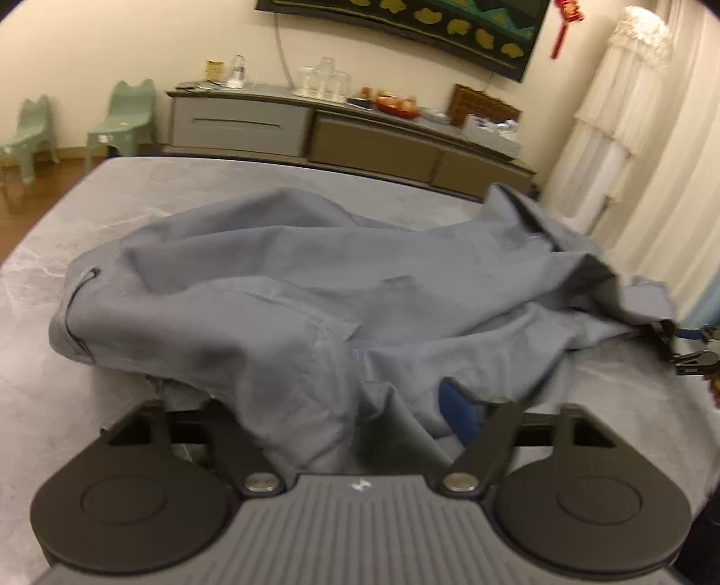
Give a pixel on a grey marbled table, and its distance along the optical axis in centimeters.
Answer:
(113, 203), 34.4 centimeters

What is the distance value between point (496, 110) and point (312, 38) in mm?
1062

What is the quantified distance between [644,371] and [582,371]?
0.198 m

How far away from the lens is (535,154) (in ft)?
5.886

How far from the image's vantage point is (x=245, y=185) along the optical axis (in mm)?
456

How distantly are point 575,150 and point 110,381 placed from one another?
2.161 m

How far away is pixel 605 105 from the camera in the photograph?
1222 millimetres

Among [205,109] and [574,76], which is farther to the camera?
[574,76]

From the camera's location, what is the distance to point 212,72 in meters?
1.188

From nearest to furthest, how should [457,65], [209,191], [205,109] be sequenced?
[209,191] < [205,109] < [457,65]

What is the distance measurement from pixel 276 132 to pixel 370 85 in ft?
1.924

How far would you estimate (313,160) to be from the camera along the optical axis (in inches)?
52.85

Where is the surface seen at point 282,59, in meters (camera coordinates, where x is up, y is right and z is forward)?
(1.217, -0.390, 1.268)

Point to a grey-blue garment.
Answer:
[315,279]

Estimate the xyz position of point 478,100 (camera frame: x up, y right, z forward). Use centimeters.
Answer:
(115.2, 63.2, 151.2)

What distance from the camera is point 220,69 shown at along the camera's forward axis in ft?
3.904

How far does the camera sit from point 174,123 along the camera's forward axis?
44.46 inches

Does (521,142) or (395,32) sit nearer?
(395,32)

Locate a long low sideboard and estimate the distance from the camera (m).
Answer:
[351, 130], 1.267 m

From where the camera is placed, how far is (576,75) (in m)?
1.399
